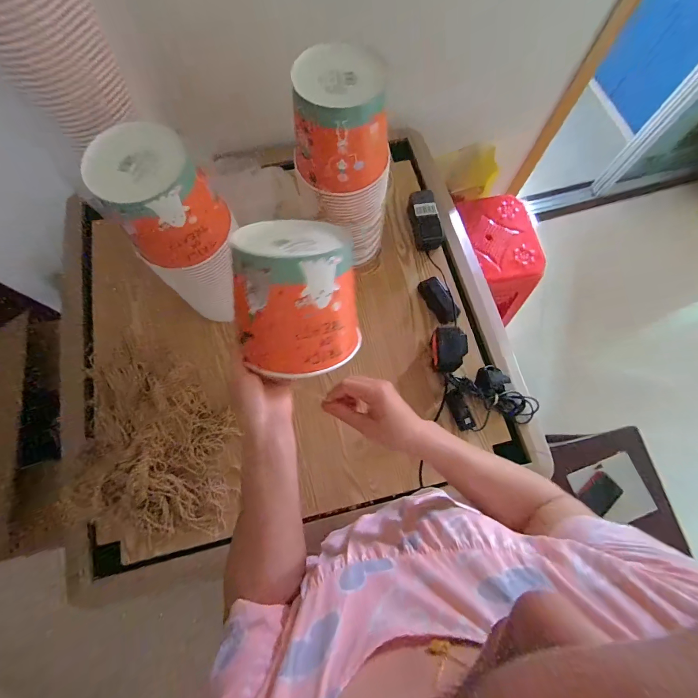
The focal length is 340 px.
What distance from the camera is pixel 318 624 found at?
0.908ft

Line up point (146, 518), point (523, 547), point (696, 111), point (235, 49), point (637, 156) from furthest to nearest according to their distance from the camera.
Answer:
1. point (637, 156)
2. point (696, 111)
3. point (235, 49)
4. point (146, 518)
5. point (523, 547)

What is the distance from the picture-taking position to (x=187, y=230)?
1.561 feet

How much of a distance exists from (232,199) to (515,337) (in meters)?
1.54

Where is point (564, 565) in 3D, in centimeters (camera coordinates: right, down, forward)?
(17.3, 17.3, 27.3)

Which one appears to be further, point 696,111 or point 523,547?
point 696,111

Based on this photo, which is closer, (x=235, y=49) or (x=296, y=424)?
(x=296, y=424)

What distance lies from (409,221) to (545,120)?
714 mm

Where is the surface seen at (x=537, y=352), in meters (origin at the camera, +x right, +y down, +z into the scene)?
(0.938, 0.016, 1.695)

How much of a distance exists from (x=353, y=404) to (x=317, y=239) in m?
0.19

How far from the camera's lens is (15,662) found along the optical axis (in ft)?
0.64

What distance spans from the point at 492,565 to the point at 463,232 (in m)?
0.72

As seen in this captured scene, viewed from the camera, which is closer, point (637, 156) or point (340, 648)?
point (340, 648)

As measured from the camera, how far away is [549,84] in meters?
1.02

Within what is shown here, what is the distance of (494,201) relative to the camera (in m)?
1.04

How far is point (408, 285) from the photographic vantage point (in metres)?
0.76

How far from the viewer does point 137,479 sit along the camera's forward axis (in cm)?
57.4

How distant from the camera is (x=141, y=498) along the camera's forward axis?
0.57 m

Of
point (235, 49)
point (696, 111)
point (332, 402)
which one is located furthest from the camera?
point (696, 111)

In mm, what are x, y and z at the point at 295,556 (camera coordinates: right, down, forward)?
(-58, 225, 372)

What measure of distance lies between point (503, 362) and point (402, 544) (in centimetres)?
48.1

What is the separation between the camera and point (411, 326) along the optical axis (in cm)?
71.7

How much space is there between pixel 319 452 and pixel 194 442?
25.6 cm
